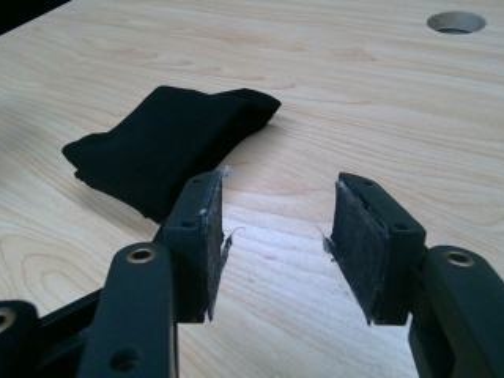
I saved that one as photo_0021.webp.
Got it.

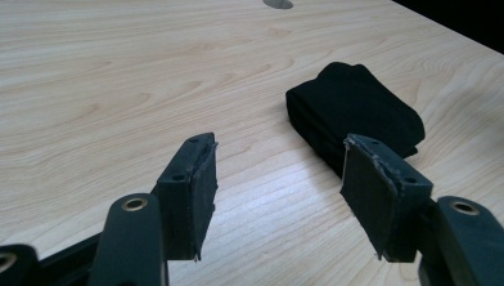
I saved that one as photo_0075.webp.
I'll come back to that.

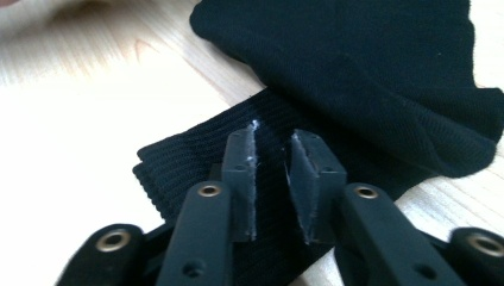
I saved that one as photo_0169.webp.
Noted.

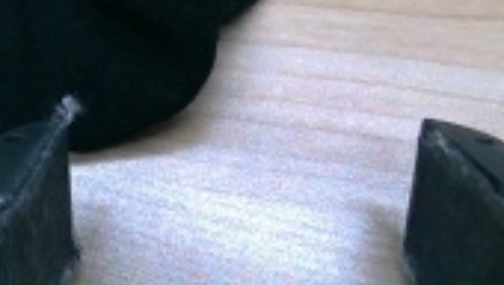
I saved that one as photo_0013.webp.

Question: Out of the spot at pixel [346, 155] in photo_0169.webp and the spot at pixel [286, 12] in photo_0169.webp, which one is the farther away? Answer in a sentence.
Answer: As for the spot at pixel [346, 155] in photo_0169.webp and the spot at pixel [286, 12] in photo_0169.webp, the farther away is the spot at pixel [286, 12] in photo_0169.webp.

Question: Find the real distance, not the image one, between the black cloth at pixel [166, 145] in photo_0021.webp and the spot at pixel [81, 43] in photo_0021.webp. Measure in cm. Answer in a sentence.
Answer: The distance of the black cloth at pixel [166, 145] in photo_0021.webp from the spot at pixel [81, 43] in photo_0021.webp is about 31.4 centimeters.

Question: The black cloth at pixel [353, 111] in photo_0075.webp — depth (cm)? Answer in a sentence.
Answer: The black cloth at pixel [353, 111] in photo_0075.webp is at a depth of 21.9 centimeters.

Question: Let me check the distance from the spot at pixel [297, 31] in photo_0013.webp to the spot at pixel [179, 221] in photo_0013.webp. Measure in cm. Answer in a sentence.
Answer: The straight-line distance between the spot at pixel [297, 31] in photo_0013.webp and the spot at pixel [179, 221] in photo_0013.webp is 4.7 centimeters.

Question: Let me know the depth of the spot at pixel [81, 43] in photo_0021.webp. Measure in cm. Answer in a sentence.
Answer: The distance between the lens and the spot at pixel [81, 43] in photo_0021.webp is 42.5 centimeters.

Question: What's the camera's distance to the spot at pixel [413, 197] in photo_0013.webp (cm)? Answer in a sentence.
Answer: In camera coordinates, the spot at pixel [413, 197] in photo_0013.webp has a depth of 9.9 centimeters.

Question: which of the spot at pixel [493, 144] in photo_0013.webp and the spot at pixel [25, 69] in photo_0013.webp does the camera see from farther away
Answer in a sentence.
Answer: Of the spot at pixel [493, 144] in photo_0013.webp and the spot at pixel [25, 69] in photo_0013.webp, the one sitting further away is the spot at pixel [25, 69] in photo_0013.webp.

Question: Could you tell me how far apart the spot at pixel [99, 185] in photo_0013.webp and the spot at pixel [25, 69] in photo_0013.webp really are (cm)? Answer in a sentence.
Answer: The distance of the spot at pixel [99, 185] in photo_0013.webp from the spot at pixel [25, 69] in photo_0013.webp is about 2.6 centimeters.

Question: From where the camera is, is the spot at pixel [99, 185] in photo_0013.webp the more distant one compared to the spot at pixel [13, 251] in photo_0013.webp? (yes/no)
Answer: yes

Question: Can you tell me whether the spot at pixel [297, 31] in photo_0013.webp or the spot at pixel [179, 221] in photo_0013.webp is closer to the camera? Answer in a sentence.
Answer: Measured from the camera, the closer of the spot at pixel [297, 31] in photo_0013.webp and the spot at pixel [179, 221] in photo_0013.webp is the spot at pixel [179, 221] in photo_0013.webp.

